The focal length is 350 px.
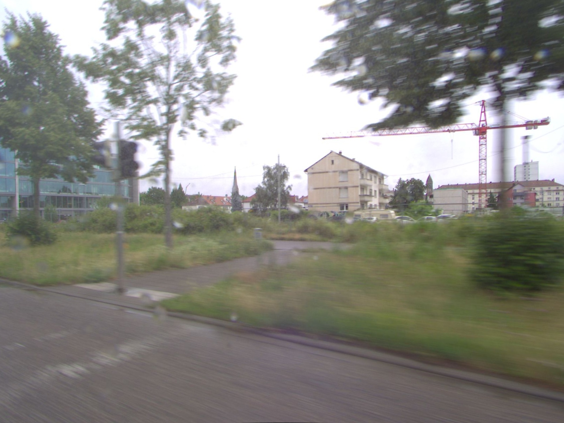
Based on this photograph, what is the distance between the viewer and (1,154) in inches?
3074

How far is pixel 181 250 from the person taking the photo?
430 inches

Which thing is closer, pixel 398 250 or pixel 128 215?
pixel 398 250

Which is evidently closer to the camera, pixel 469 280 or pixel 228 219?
pixel 469 280

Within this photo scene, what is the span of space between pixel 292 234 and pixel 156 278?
12787mm

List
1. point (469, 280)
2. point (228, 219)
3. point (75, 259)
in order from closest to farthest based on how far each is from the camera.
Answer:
point (469, 280) → point (75, 259) → point (228, 219)

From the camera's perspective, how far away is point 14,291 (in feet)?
24.3

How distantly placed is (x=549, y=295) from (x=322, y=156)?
193ft

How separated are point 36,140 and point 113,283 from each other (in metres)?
10.9

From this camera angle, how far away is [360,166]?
200 feet

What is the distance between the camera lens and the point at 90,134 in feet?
61.8

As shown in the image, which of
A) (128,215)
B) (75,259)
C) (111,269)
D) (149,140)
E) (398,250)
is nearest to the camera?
(111,269)

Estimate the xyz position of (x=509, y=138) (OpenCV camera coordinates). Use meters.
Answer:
(4.67, -1.43, 7.12)

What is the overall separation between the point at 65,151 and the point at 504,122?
56.6 feet

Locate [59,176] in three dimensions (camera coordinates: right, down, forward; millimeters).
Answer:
(-11291, -1718, 17534)

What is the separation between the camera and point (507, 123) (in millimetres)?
6936

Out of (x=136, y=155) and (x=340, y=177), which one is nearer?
(x=136, y=155)

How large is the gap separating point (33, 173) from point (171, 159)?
7031mm

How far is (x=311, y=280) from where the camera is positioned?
7.84m

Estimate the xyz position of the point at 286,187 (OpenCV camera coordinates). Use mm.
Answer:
(984, -4750, 70626)

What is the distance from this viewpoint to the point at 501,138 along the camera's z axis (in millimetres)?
6979

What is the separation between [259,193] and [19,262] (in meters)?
60.1

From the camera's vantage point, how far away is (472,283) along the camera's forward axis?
6.71 meters
